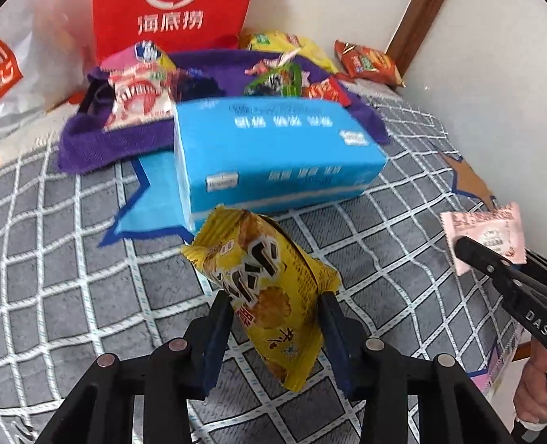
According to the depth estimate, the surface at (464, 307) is 18 cm from the camera.
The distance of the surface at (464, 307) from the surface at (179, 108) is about 31 cm.
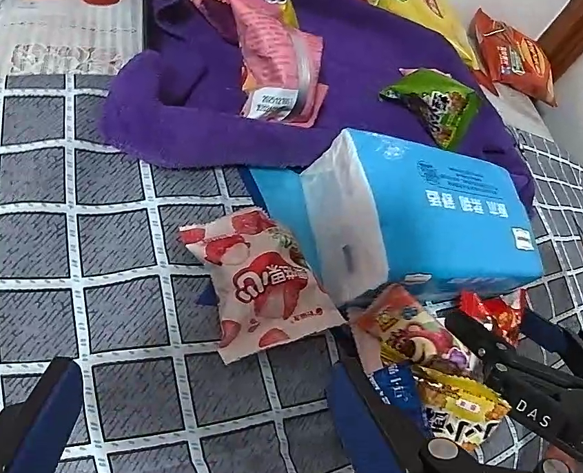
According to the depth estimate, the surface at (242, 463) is 17 cm from the camera.
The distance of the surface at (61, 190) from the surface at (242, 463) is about 16 cm.
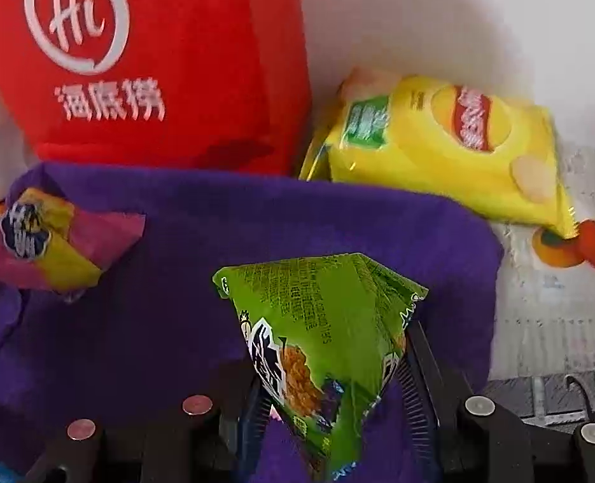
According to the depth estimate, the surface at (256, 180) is 24 cm from the camera.
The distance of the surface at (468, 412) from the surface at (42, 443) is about 23 cm.
